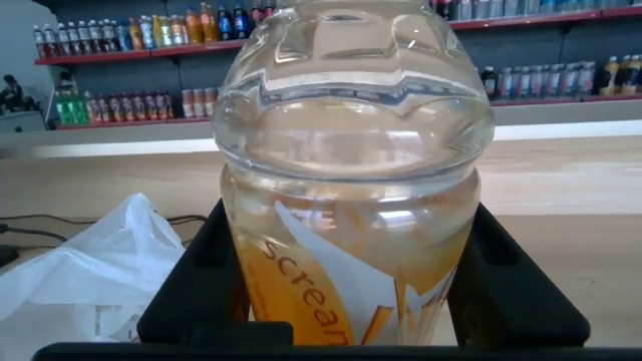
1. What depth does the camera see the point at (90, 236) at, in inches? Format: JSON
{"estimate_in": 14.6}
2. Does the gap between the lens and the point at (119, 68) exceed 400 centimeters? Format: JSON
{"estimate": false}
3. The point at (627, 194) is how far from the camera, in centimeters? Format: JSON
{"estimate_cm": 44.8}
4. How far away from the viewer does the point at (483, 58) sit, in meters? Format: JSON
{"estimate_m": 1.834}
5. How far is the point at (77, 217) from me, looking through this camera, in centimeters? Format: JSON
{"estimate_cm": 61.5}
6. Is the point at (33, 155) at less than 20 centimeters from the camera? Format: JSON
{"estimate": false}
